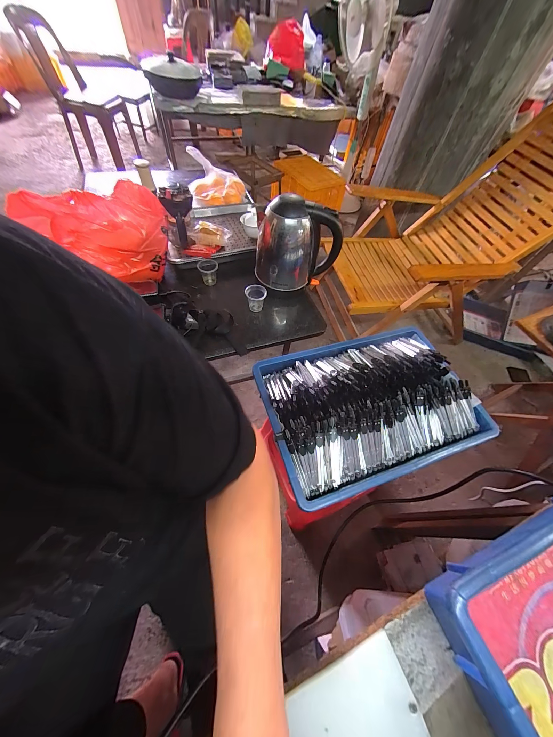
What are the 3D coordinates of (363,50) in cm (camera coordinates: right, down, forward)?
(44.3, -161.2, 125.0)

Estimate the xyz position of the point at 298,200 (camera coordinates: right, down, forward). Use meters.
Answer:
(0.048, -0.356, 0.522)

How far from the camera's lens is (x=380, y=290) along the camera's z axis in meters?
1.04

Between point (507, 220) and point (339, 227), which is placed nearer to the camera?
point (339, 227)

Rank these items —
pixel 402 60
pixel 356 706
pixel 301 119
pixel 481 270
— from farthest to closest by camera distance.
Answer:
pixel 301 119, pixel 402 60, pixel 481 270, pixel 356 706

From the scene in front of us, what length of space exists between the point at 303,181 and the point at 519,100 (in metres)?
0.97

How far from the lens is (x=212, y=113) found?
4.314 ft

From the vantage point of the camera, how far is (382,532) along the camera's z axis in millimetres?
807

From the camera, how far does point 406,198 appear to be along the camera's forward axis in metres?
1.06

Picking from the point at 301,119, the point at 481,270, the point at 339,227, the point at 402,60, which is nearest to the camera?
the point at 339,227

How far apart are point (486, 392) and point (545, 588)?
1.11 meters

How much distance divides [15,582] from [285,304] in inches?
24.95

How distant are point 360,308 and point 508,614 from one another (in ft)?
2.79

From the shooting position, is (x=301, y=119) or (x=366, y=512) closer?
(x=366, y=512)

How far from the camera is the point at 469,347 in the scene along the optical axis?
125.2 cm

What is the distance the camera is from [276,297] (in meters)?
0.67

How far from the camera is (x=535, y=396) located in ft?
3.62

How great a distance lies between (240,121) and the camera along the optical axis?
1396 mm

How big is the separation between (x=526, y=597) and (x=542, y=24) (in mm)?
1417

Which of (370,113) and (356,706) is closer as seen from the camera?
(356,706)

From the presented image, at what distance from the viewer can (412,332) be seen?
0.60 metres

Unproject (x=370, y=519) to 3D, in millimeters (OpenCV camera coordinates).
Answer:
(331, 529, 865)

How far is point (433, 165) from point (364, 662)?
4.956 feet
